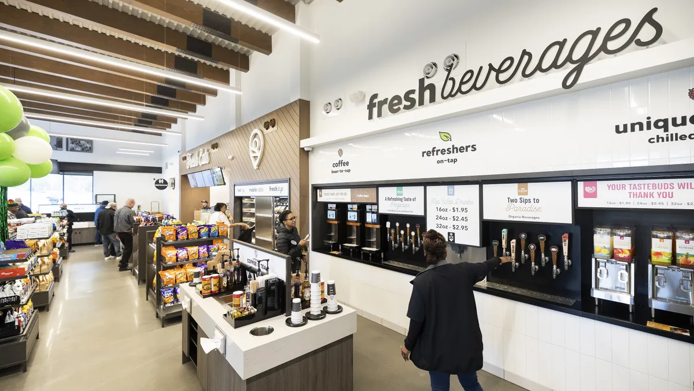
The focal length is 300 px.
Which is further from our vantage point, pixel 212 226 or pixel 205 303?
pixel 212 226

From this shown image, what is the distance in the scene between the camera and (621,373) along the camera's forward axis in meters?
2.22

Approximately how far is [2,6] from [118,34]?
161cm

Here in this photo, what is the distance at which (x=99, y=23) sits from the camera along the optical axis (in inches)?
185

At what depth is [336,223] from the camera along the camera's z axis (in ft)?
16.5

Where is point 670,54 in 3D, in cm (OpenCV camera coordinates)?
(206, -90, 190)

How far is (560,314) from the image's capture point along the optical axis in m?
2.51

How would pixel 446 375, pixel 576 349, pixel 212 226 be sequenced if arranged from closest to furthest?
pixel 446 375 < pixel 576 349 < pixel 212 226

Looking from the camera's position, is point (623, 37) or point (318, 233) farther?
point (318, 233)

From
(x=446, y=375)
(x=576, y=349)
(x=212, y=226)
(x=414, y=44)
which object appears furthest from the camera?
(x=212, y=226)

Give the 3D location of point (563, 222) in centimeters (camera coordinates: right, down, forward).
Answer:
(183, 23, 252)

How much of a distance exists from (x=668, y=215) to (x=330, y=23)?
16.0 ft

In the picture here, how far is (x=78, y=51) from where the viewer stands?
430cm

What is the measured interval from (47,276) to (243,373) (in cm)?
572

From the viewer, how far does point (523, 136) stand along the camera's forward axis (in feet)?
8.98

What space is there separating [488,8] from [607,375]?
3.36 m

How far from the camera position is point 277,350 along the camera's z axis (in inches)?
78.4

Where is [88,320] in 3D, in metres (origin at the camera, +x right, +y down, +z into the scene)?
(-3.82, 1.84, 4.40)

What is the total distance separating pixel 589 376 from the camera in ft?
7.77

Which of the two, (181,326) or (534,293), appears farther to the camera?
(181,326)

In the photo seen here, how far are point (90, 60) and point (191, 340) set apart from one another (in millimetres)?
6432

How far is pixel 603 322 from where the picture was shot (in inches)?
90.4

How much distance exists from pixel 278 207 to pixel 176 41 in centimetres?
373
